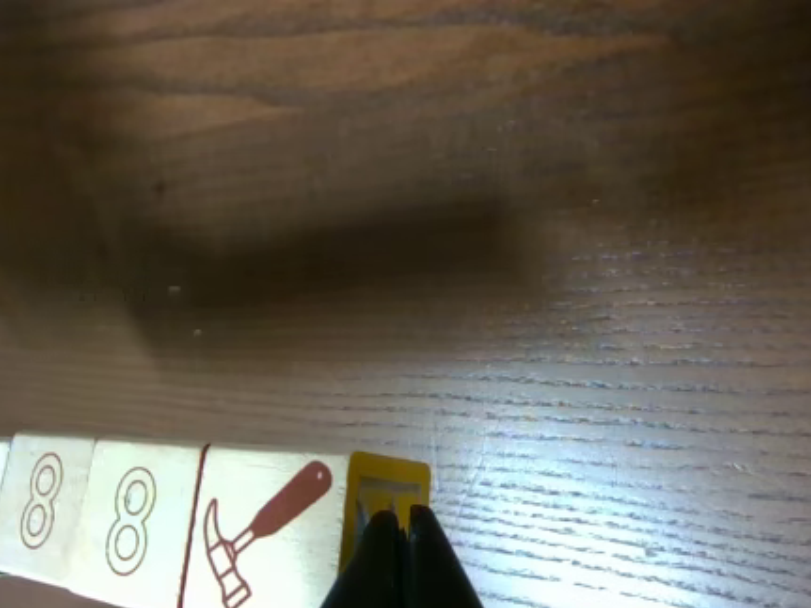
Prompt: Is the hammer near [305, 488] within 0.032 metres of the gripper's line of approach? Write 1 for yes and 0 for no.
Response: 1

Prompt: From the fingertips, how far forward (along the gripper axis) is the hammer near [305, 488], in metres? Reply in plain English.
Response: The axial distance from the jaws to the hammer near [305, 488] is 0.013 metres.

